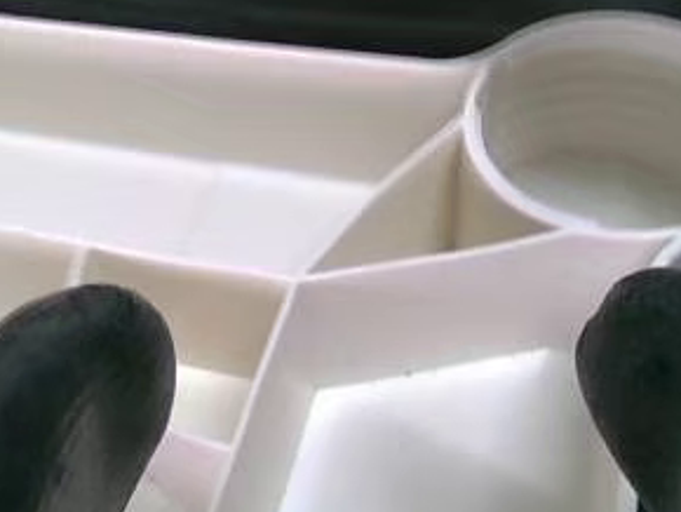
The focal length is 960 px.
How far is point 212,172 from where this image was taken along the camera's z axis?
0.187 meters

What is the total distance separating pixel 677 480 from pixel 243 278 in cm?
7.8

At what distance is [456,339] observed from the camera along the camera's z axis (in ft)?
0.487

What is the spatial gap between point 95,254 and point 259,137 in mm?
44

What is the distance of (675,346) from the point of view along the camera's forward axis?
0.280ft

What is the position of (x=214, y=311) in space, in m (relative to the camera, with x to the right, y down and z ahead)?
(-0.020, 0.009, 0.151)

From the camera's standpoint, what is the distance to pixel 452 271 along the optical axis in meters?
0.138

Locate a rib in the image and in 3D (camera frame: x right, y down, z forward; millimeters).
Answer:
(261,409), at (-12, 23, 142)

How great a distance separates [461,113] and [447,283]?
1.30 inches

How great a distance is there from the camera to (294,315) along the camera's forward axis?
0.143 m

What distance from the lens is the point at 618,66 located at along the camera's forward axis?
0.543ft

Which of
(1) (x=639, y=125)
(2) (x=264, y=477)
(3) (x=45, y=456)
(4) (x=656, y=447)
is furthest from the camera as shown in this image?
(1) (x=639, y=125)

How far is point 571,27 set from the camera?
0.163 meters

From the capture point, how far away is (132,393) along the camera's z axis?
89mm

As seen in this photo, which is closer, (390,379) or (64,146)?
(390,379)

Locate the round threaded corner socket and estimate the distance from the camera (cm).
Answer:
(628, 125), 17.2 cm

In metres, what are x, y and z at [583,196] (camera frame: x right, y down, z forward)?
(0.042, -0.011, 0.169)

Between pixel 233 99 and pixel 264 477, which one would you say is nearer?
pixel 264 477

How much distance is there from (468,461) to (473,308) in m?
0.023
